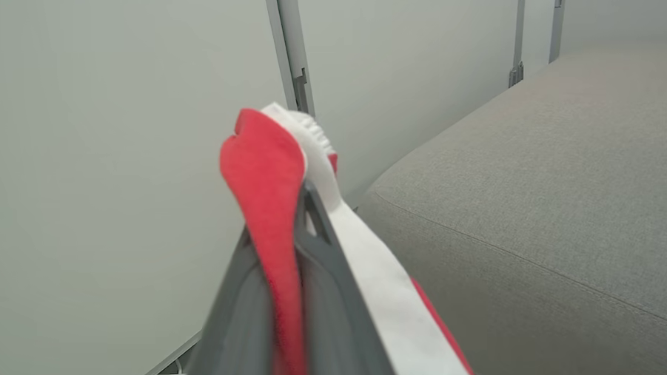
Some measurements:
Is point <346, 159> nearer the camera than point <590, 95>, or is it the reverse?
=> Looks like point <590, 95>.
i need the depth for point <126, 252>
Give it in cm.
=> I'd say 59.1 cm.
How far does point <168, 373> lie from the point of view of this shot? Give it in cm.
=> It's about 73.7 cm away.
